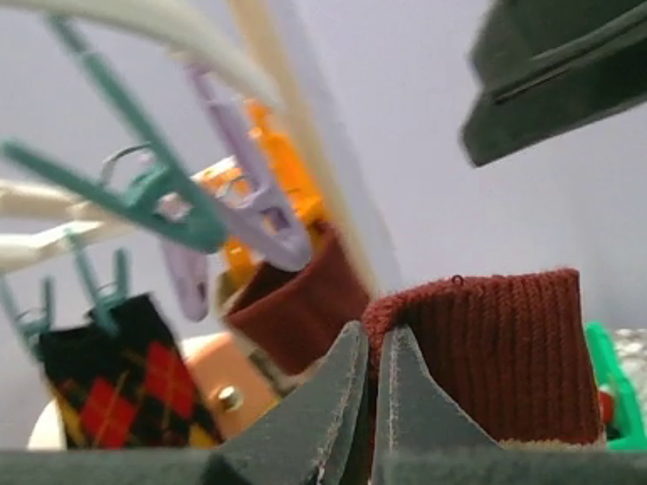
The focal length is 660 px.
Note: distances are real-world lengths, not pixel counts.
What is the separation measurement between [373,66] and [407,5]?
0.104 meters

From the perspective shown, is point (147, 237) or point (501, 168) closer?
point (147, 237)

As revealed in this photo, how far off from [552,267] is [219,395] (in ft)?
1.715

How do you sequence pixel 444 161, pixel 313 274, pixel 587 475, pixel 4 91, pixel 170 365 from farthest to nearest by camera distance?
pixel 444 161 → pixel 4 91 → pixel 170 365 → pixel 313 274 → pixel 587 475

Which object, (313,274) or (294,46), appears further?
(294,46)

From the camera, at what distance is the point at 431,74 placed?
880 millimetres

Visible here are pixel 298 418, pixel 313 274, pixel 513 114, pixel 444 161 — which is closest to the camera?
pixel 298 418

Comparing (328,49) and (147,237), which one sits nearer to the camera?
(147,237)

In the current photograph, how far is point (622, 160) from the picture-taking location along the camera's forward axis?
0.753m

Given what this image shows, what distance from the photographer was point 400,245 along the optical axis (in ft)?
3.448

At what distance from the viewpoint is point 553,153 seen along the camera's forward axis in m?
0.809

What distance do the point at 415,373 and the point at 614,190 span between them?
757 millimetres

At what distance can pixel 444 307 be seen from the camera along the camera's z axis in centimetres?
14.0

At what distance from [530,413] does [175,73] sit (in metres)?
0.767

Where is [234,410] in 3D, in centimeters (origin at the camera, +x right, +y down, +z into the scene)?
(-7.3, 14.1, 56.5)

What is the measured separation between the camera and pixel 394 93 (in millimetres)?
932

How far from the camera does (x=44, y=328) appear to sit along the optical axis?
45.6 centimetres

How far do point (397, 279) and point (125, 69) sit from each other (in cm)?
51.3

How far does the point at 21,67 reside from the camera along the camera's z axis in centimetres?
72.0

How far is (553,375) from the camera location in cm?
13.9

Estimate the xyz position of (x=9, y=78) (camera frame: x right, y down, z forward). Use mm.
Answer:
(-315, -166, 713)

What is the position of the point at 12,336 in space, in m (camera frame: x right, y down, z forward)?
(-0.297, 0.091, 0.675)

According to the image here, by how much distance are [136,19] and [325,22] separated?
82.8cm
